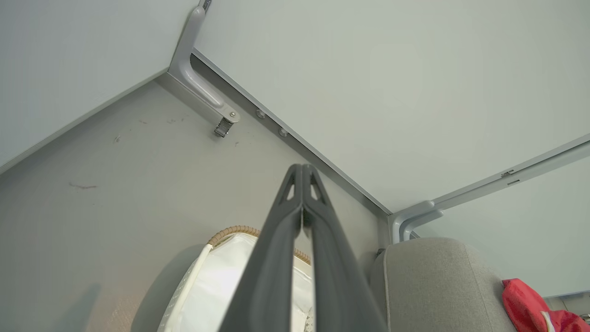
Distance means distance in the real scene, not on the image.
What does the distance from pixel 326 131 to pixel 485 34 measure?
43.9 cm

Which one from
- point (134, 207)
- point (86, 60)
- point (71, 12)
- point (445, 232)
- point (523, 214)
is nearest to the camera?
point (71, 12)

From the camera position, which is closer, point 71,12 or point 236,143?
point 71,12

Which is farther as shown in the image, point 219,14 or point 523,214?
point 523,214

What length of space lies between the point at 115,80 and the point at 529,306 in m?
0.90

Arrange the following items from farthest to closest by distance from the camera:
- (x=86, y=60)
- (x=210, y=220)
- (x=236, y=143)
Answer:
1. (x=236, y=143)
2. (x=210, y=220)
3. (x=86, y=60)

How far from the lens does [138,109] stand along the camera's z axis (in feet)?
1.73

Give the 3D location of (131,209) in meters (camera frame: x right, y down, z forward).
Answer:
(-0.314, 0.097, 0.422)

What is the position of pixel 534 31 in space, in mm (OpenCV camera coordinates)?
(496, -264, 435)

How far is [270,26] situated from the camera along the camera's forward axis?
0.55 metres

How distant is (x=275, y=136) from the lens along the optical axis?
31.47 inches

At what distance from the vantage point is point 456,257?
54.0cm

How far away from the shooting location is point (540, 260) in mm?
895

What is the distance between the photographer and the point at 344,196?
2.931 ft

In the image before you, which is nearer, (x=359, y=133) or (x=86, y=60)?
(x=86, y=60)

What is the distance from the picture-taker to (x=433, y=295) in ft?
1.66

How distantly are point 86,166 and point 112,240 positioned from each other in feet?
0.50

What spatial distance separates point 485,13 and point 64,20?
0.69 meters

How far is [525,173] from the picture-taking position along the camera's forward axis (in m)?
0.67

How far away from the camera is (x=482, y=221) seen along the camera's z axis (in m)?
0.83

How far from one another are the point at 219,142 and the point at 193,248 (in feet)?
0.95

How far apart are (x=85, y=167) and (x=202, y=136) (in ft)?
0.85

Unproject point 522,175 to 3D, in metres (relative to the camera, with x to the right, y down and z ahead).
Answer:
(0.711, 0.053, 0.679)
